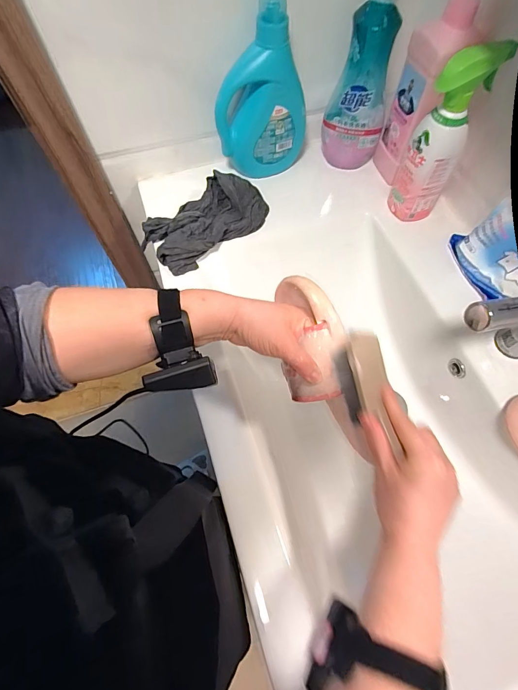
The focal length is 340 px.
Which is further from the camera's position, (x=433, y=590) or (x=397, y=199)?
(x=397, y=199)

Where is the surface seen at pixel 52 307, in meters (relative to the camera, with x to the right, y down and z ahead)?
(-0.173, -0.032, 0.296)

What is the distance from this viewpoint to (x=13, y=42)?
0.424 meters

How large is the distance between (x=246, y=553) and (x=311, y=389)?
0.189 m

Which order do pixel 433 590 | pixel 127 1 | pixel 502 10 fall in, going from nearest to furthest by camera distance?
pixel 433 590, pixel 502 10, pixel 127 1

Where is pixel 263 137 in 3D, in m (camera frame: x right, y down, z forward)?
(0.008, -0.341, 0.563)

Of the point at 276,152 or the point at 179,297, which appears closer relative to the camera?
the point at 179,297

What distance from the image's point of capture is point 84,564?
0.168 meters

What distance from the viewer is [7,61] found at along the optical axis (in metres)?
0.440

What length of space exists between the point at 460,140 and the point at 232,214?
340mm

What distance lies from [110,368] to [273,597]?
278 millimetres

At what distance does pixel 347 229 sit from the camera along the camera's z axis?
0.617 meters

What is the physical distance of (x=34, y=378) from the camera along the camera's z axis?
0.293m

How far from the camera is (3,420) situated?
257mm

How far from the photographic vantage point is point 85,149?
21.72 inches

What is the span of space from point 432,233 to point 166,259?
17.51 inches

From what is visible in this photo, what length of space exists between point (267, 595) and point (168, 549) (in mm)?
169

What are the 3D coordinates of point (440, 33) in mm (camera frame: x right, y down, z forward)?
(247, -425, 458)

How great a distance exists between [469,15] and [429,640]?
0.691 m

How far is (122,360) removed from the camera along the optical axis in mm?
327

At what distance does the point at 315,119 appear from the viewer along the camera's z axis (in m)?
0.637

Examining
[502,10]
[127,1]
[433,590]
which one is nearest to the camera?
[433,590]

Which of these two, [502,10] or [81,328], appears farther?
[502,10]
